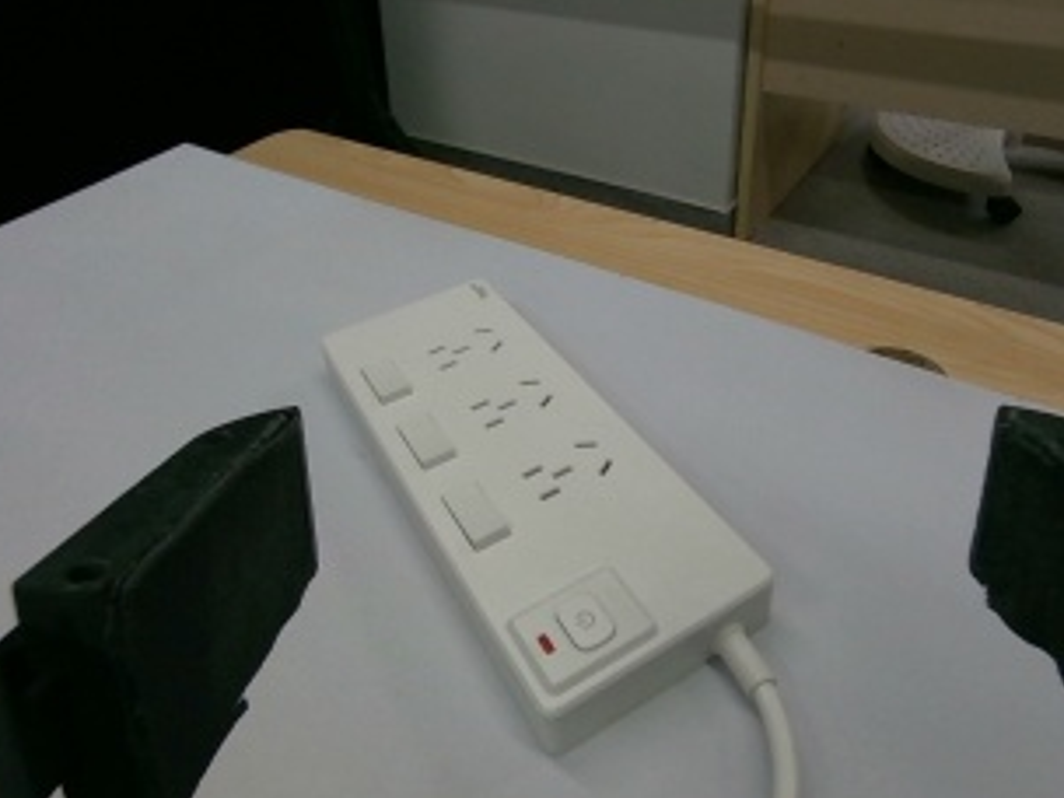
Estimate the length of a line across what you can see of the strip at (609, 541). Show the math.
Real span ≈ 8.4 cm
Edge pixels: (478, 616), (694, 494)
Apparent span = √((694 − 478)² + (616 − 494)²) = 248 px
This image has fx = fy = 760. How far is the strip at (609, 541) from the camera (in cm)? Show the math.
Depth = focal length × real span / apparent span = 760 × 8.4 / 248 = 25.7 cm
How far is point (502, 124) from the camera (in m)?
1.752
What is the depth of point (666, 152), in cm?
157.5
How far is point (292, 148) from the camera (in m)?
0.635
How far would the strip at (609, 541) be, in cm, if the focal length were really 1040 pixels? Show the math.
Depth = focal length × real span / apparent span = 1040 × 8.4 / 248 = 35.2 cm
